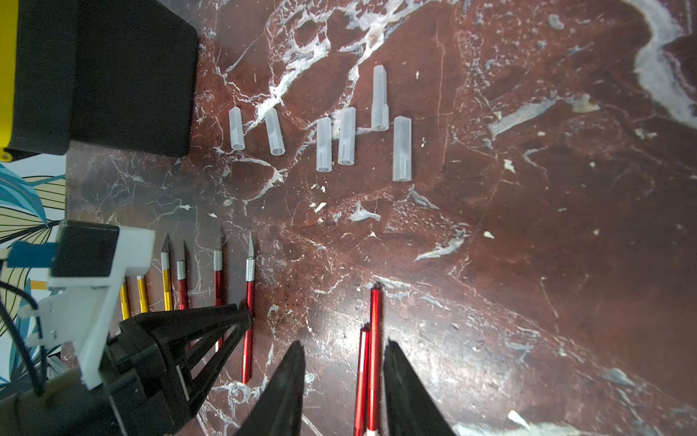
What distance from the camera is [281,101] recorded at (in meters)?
0.23

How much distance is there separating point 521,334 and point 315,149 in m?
0.19

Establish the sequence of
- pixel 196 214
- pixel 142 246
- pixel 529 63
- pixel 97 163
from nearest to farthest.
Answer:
pixel 529 63, pixel 142 246, pixel 196 214, pixel 97 163

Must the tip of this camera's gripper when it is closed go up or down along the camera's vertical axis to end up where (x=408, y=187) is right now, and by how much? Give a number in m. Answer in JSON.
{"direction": "up", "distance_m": 0.069}

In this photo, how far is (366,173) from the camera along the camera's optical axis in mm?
189

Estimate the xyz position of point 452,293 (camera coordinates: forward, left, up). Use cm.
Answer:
(16.1, -7.3, -4.8)

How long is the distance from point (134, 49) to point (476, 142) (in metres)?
0.31

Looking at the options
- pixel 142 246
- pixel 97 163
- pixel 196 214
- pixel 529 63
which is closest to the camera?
pixel 529 63

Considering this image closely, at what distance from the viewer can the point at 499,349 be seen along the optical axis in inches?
5.85

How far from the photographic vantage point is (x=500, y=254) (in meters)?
0.15

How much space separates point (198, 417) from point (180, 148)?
11.55 inches

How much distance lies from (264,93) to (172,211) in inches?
7.48

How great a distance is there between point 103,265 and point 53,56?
0.519ft

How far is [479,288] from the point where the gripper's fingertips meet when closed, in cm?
10.4

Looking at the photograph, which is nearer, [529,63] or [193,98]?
[529,63]

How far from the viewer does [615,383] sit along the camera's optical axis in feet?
0.41

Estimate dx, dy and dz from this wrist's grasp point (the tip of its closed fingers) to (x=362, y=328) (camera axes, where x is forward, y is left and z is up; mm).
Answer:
(92, -15, -31)

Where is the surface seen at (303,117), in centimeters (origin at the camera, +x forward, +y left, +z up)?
(21.7, 3.4, 8.0)

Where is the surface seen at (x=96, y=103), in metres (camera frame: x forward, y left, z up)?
(0.213, 0.214, 0.090)

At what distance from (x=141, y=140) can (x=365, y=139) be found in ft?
0.76

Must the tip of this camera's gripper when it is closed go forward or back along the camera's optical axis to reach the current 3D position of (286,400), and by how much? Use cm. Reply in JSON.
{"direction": "back", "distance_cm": 2.8}

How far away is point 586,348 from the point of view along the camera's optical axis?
130mm

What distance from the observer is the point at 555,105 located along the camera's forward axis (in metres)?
0.14

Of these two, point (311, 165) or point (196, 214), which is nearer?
point (311, 165)

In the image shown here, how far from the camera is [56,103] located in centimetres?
18.7

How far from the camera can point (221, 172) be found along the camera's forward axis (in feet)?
0.88

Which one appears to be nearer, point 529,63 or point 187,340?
point 529,63
